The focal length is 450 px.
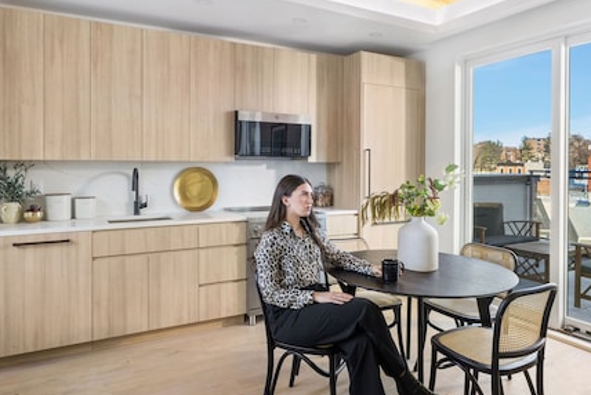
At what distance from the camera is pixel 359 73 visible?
168 inches

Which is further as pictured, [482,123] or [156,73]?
[482,123]

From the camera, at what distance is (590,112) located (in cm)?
339

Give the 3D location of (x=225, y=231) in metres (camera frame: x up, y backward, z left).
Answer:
(-0.28, -3.68, 0.58)

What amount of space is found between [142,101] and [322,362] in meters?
2.39

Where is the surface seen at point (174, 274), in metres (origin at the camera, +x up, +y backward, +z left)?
(-0.59, -3.48, 0.94)

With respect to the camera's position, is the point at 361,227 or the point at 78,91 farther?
the point at 361,227

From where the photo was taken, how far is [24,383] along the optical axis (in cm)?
279

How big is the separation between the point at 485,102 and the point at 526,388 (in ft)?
8.44

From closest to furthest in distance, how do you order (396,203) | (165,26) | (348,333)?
(348,333), (396,203), (165,26)

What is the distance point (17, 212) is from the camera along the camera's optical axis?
10.8 ft

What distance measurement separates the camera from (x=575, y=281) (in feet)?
11.8

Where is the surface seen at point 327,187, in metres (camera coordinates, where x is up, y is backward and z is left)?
(0.11, -4.74, -0.34)

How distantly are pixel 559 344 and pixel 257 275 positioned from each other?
2511mm

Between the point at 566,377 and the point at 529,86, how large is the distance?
2.31 meters

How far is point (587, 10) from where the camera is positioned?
10.6 feet

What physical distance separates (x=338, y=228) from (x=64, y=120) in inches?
97.7

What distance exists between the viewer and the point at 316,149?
4.42 m

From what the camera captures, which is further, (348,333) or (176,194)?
(176,194)

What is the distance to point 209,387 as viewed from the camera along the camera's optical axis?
2.75m

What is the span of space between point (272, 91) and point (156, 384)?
2.59m

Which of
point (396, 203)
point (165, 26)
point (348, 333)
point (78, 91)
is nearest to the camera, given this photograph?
point (348, 333)

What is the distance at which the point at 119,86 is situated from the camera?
11.2 feet
